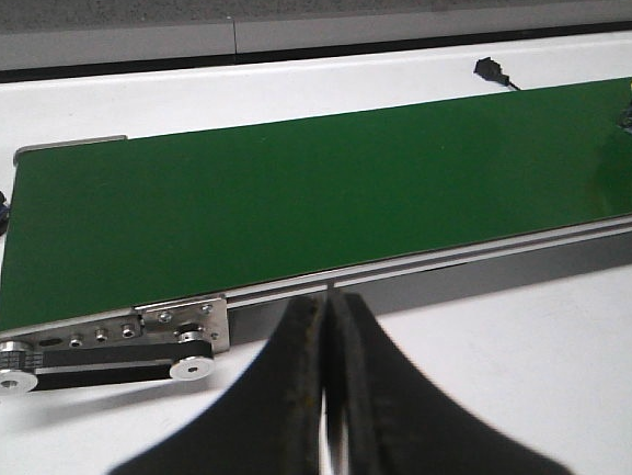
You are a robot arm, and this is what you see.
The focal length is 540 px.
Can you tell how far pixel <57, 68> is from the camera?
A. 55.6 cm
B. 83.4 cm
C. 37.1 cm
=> A. 55.6 cm
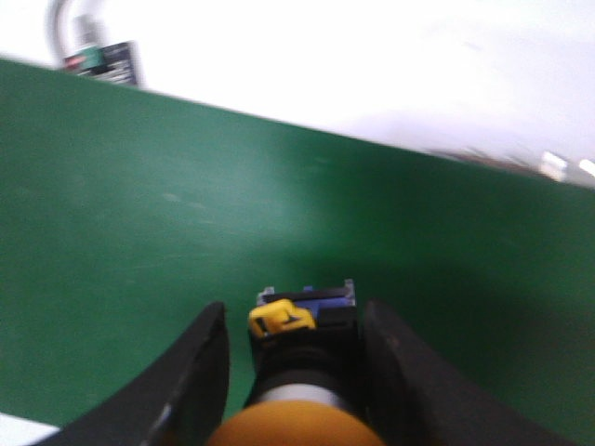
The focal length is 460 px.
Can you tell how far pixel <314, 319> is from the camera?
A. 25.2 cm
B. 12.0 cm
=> B. 12.0 cm
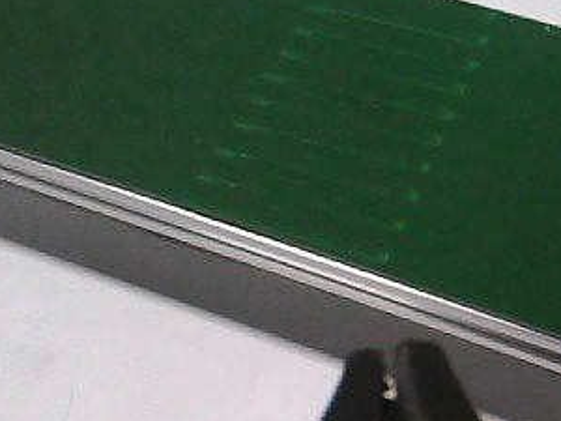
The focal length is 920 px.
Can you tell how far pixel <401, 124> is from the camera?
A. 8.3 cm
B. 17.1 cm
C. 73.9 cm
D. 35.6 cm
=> D. 35.6 cm
